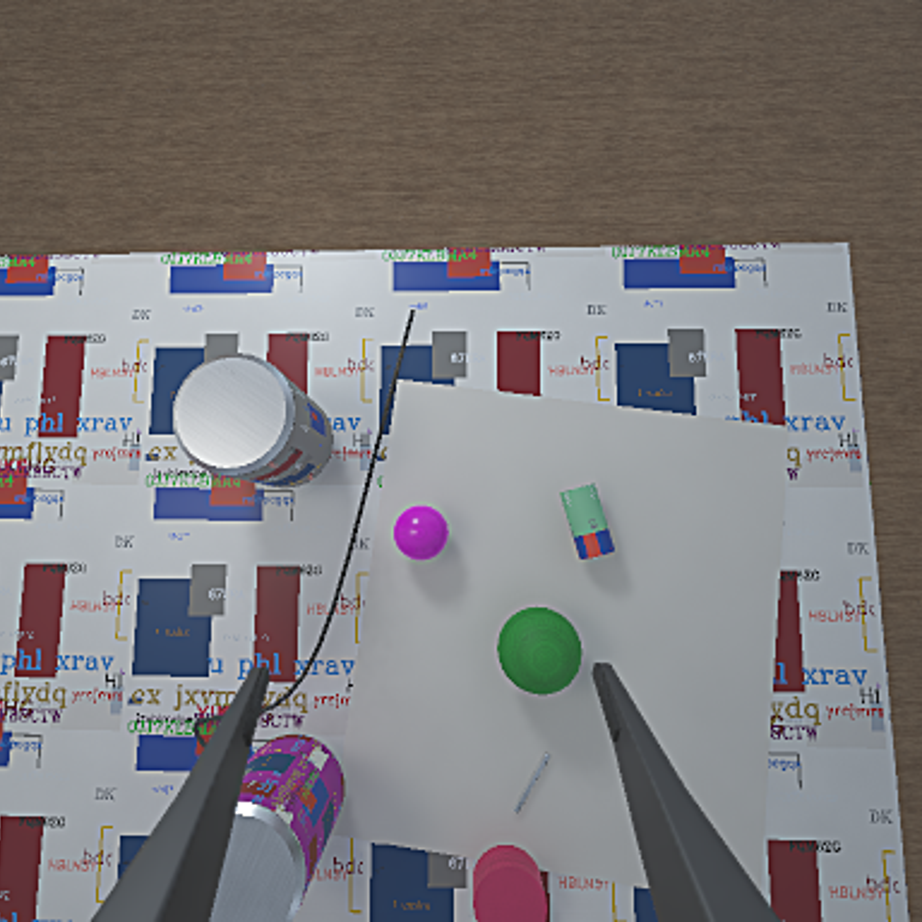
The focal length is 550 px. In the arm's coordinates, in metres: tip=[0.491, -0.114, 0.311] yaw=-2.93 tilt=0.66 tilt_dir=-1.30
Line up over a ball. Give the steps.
Ball: at (421, 531)
Where the gripper would land if lowered straight down: (449, 576)
Offset right in the picture ≈ -0.019 m
Offset up in the picture ≈ 0.033 m
Picture right, in the arm's axes = (cos(yaw), sin(yaw)) = (cos(-2.93), sin(-2.93)) = (-0.978, -0.210)
Picture up, in the arm's axes = (-sin(yaw), cos(yaw)) = (0.210, -0.978)
Move = offset right × picture right + offset up × picture up = -0.019 × (-0.978, -0.210) + 0.033 × (0.210, -0.978) = (0.026, -0.028) m
Target = tip + move = (0.491, -0.114) + (0.026, -0.028) = (0.517, -0.142) m
Length of the move = √(0.026² + (-0.028)²) = 0.038 m
Lined up before moving (within 0.02 m)? 0.038 ≥ 0.02, so no
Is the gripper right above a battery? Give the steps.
Battery: at (587, 522)
Where the gripper would land if lowered straight down: (449, 576)
Offset right in the picture ≈ 0.098 m
Offset up in the picture ≈ 0.038 m
Picture right, in the arm's axes = (cos(yaw), sin(yaw)) = (cos(-2.93), sin(-2.93)) = (-0.978, -0.210)
Picture up, in the arm's axes = (-sin(yaw), cos(yaw)) = (0.210, -0.978)
Move = offset right × picture right + offset up × picture up = 0.098 × (-0.978, -0.210) + 0.038 × (0.210, -0.978) = (-0.088, -0.058) m
Target = tip + move = (0.491, -0.114) + (-0.088, -0.058) = (0.403, -0.172) m
Length of the move = √((-0.088)² + (-0.058)²) = 0.105 m
Lined up (within 0.02 m)? 0.105 ≥ 0.02, so no
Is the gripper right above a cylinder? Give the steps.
Cylinder: at (507, 887)
Where the gripper would land if lowered straight down: (449, 576)
Offset right in the picture ≈ 0.035 m
Offset up in the picture ≈ -0.199 m
Picture right, in the arm's axes = (cos(yaw), sin(yaw)) = (cos(-2.93), sin(-2.93)) = (-0.978, -0.210)
Picture up, in the arm's axes = (-sin(yaw), cos(yaw)) = (0.210, -0.978)
Move = offset right × picture right + offset up × picture up = 0.035 × (-0.978, -0.210) + (-0.199) × (0.210, -0.978) = (-0.076, 0.187) m
Target = tip + move = (0.491, -0.114) + (-0.076, 0.187) = (0.415, 0.073) m
Length of the move = √((-0.076)² + 0.187²) = 0.202 m
Lined up (within 0.02 m)? 0.202 ≥ 0.02, so no
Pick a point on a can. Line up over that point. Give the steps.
Can: at (250, 423)
Where the gripper would land if lowered straight down: (449, 576)
Offset right in the picture ≈ -0.113 m
Offset up in the picture ≈ 0.097 m
Picture right, in the arm's axes = (cos(yaw), sin(yaw)) = (cos(-2.93), sin(-2.93)) = (-0.978, -0.210)
Picture up, in the arm's axes = (-sin(yaw), cos(yaw)) = (0.210, -0.978)
Move = offset right × picture right + offset up × picture up = -0.113 × (-0.978, -0.210) + 0.097 × (0.210, -0.978) = (0.131, -0.071) m
Target = tip + move = (0.491, -0.114) + (0.131, -0.071) = (0.622, -0.185) m
Length of the move = √(0.131² + (-0.071)²) = 0.149 m
Lined up before moving (within 0.02 m)? 0.149 ≥ 0.02, so no
